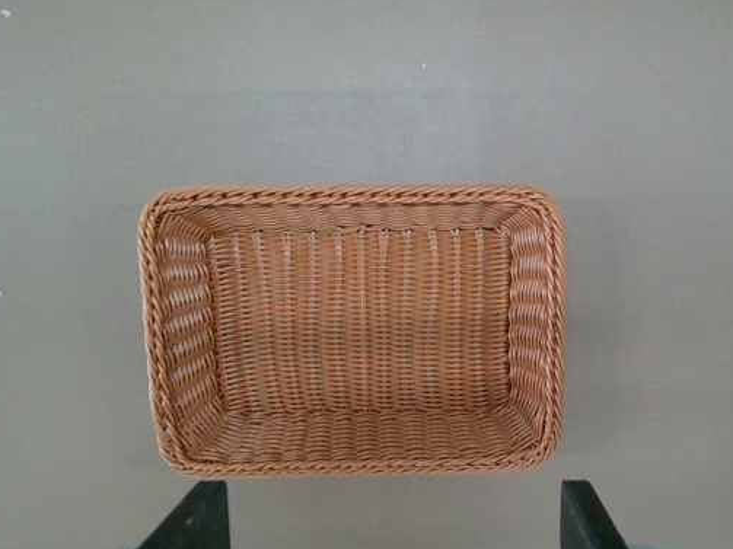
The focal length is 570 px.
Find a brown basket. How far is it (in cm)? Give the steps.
Position in the image: (347, 195)
Opposite edges: (144, 333), (564, 326)
Span in pixels = sqrt((564 - 144)^2 + (333 - 326)^2) = 420 px
Real span ≈ 32.6 cm
Distance from the camera = focal length * real span / span in pixels = 570 * 32.6 / 420 = 44.2 cm
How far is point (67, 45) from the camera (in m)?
0.477
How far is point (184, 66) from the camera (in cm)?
48.4
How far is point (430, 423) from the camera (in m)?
0.513
